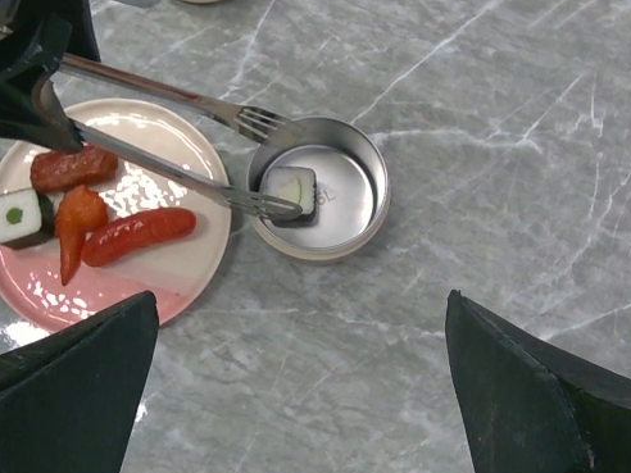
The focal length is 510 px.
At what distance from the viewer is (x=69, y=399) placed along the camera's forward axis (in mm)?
98

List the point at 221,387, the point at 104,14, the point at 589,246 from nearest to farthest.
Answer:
the point at 221,387 → the point at 589,246 → the point at 104,14

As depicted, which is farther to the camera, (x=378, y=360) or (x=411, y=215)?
(x=411, y=215)

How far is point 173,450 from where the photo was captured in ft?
1.28

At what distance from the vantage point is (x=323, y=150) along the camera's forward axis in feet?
1.47

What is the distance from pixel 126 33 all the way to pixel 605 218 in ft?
1.55

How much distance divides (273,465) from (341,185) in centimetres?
23.7

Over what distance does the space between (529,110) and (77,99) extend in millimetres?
416

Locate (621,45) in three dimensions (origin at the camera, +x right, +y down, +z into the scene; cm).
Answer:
(29.8, -18.6, 48.8)

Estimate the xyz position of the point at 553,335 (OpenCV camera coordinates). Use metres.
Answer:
(0.200, 0.083, 0.420)

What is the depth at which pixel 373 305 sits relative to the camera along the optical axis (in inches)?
16.61

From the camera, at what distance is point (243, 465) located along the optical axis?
1.278 ft

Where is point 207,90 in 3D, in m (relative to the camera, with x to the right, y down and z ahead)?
(-0.100, -0.134, 0.464)

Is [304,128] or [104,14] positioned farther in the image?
[104,14]

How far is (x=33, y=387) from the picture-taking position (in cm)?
8.6

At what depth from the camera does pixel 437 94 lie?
470 millimetres

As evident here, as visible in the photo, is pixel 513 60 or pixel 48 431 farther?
pixel 513 60

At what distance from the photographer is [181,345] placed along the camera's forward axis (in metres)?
0.41

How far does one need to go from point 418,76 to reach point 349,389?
29.0 cm

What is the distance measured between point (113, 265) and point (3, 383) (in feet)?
1.16

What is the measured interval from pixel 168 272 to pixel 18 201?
132 mm

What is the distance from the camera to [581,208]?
44.8 centimetres

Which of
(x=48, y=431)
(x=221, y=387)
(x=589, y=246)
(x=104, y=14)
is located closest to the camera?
(x=48, y=431)
